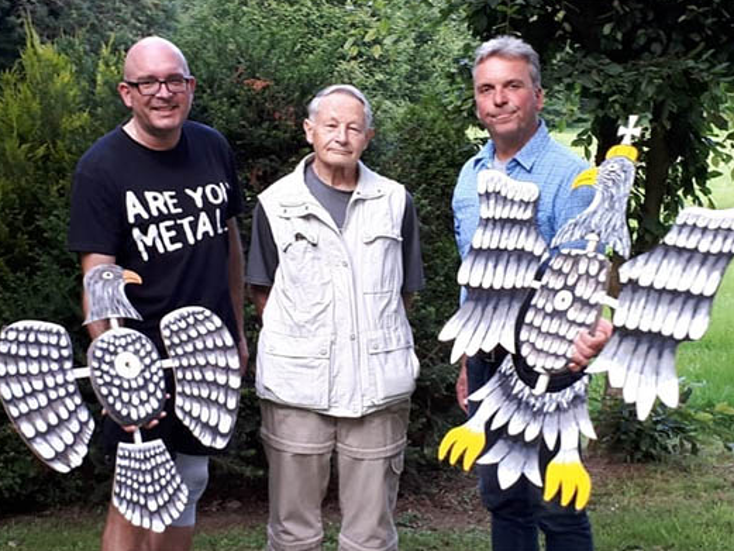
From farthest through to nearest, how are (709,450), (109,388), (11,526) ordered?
1. (709,450)
2. (11,526)
3. (109,388)

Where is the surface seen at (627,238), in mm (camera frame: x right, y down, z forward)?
(717, -101, 3053)

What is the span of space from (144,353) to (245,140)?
183 centimetres

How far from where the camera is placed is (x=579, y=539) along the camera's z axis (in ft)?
10.6

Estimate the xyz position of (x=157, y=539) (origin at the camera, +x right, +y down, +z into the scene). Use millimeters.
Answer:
(-658, 826, 3482)

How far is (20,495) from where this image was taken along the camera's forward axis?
496cm

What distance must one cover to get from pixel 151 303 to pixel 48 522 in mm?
2146

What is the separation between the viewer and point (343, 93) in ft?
10.5

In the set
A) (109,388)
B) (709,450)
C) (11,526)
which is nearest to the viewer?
(109,388)

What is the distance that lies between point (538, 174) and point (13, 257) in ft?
8.42

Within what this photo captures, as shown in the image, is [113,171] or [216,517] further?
[216,517]

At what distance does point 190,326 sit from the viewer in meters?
3.12

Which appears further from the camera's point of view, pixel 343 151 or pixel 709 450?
pixel 709 450

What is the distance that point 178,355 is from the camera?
10.3 feet

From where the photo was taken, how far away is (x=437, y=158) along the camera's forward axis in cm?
517

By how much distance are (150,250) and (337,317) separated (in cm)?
57

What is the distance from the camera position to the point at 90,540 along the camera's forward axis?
15.4 feet

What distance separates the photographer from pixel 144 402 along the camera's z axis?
3085 mm

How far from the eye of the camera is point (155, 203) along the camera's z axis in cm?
317

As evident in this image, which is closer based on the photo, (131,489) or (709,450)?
(131,489)

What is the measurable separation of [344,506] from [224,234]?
90cm

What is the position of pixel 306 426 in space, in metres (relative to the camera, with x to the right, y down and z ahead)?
(-0.18, 0.44, 3.25)

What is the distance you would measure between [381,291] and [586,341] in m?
0.62
